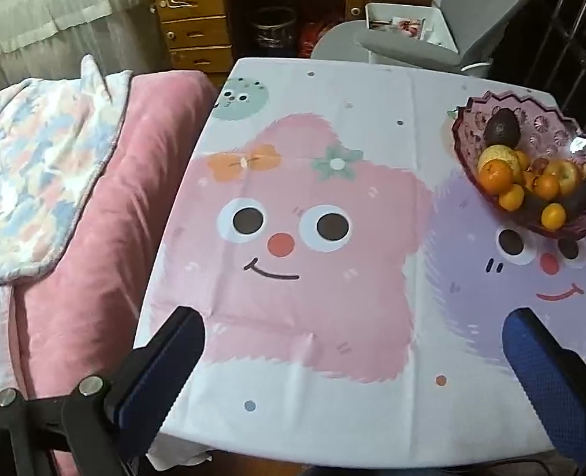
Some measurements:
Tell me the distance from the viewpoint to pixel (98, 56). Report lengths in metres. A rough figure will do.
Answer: 1.34 m
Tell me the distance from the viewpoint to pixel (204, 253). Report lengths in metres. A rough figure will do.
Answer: 0.45 m
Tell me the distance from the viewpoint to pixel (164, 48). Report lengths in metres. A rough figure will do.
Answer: 1.49 m
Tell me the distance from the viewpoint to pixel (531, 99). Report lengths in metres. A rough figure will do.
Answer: 0.45 m
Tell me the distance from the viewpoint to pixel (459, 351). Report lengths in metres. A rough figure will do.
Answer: 0.36 m
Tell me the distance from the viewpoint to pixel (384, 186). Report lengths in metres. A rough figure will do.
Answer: 0.47 m
